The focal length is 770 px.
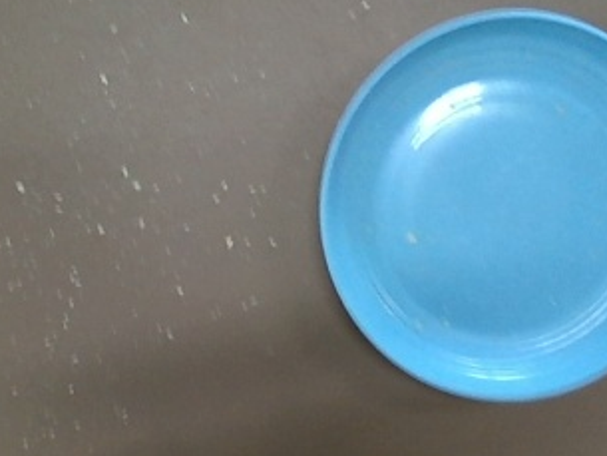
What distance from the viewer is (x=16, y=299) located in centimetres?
41.0

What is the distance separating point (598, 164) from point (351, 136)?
132 millimetres

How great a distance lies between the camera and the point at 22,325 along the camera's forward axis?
0.41 m

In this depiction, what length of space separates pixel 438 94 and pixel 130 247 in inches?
7.06

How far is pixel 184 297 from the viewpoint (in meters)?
0.41

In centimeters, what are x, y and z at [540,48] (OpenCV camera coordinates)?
(12.1, -9.1, 39.1)

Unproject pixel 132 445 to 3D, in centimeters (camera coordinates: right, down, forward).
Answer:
(-9.3, 11.8, 41.7)

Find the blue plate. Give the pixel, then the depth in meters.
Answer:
(514,204), 0.405 meters

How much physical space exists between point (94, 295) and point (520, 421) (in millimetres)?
243

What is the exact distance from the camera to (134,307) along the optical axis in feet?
1.35

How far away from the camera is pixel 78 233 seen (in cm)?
40.8

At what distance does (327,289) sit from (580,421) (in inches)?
6.37

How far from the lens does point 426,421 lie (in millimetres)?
421

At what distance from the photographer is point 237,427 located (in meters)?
0.42

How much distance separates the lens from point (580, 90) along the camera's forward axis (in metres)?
0.40
